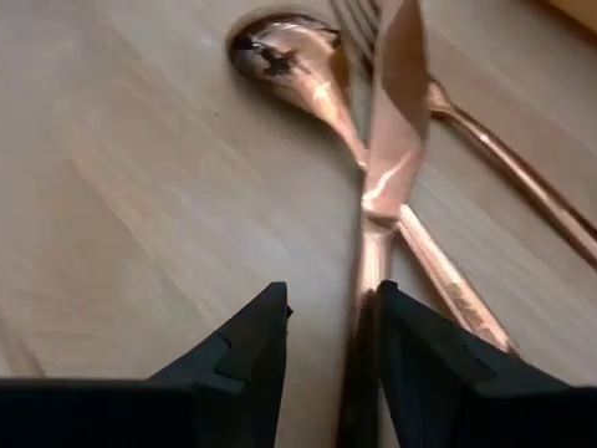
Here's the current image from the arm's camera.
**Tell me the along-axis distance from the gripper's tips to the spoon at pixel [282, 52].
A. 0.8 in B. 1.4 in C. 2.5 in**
C

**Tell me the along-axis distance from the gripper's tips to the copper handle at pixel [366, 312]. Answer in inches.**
0.4 in

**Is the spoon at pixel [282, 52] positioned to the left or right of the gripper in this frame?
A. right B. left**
B

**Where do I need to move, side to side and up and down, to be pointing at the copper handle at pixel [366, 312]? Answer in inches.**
0.5 in right / 0.5 in down

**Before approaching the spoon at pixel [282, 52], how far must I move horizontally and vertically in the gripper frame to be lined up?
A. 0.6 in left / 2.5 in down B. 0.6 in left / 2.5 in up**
B

